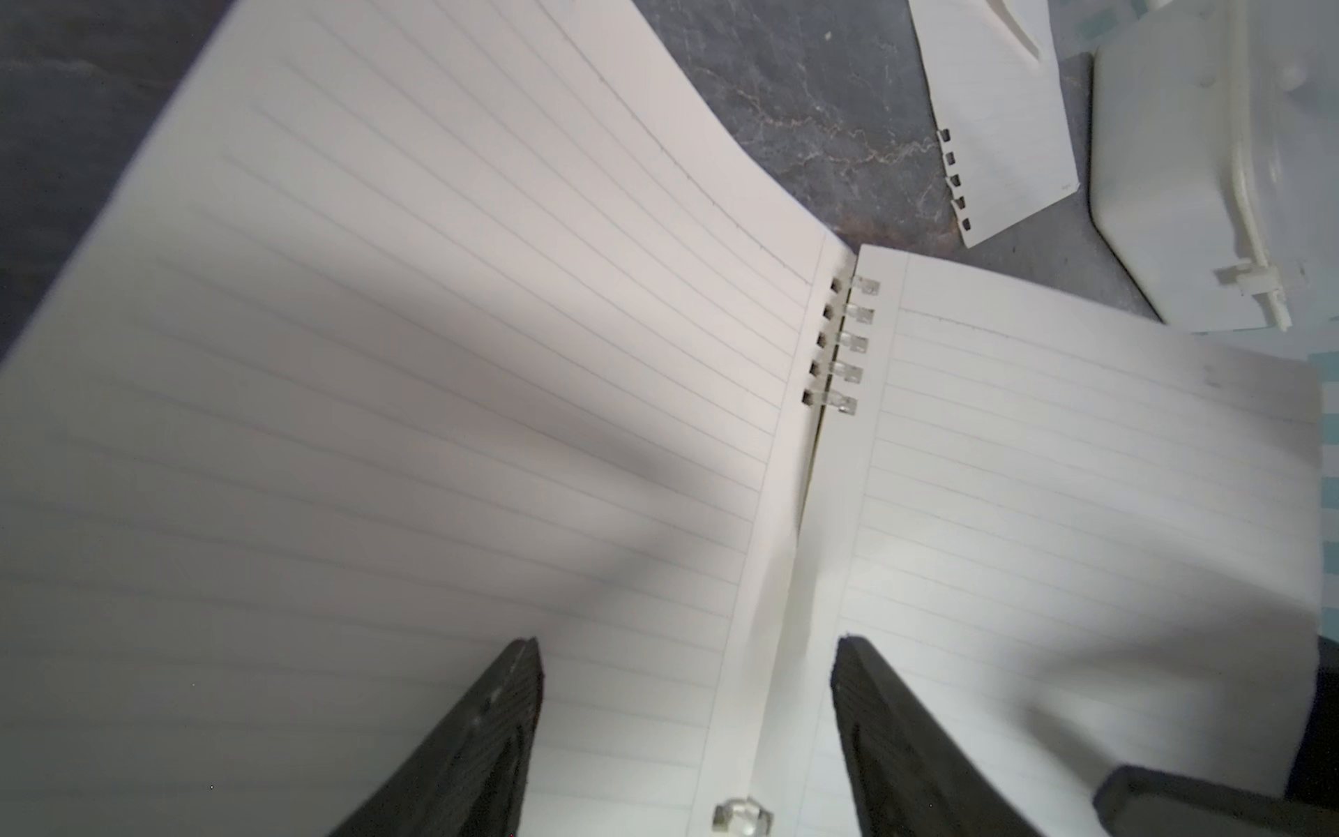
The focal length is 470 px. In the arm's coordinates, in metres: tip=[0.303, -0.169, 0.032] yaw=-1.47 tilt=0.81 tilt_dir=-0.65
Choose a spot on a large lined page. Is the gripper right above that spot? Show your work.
Large lined page: pixel (402, 381)
Going straight down, the gripper lands at: (626, 638)
Gap right in the image ~ -0.049 m
Gap up in the image ~ 0.054 m
Image right, in the arm's axes = (cos(yaw), sin(yaw)) = (cos(-1.47), sin(-1.47)) = (0.101, -0.995)
Image up, in the arm's axes = (-sin(yaw), cos(yaw)) = (0.995, 0.101)
Move = gap right * image right + gap up * image up = -0.049 * (0.101, -0.995) + 0.054 * (0.995, 0.101) = (0.049, 0.054) m
Goal = tip + move = (0.303, -0.169) + (0.049, 0.054) = (0.352, -0.115) m
Length of the move = sqrt(0.049**2 + 0.054**2) = 0.073 m
Lined up (within 0.02 m)? 0.073 >= 0.02, so no
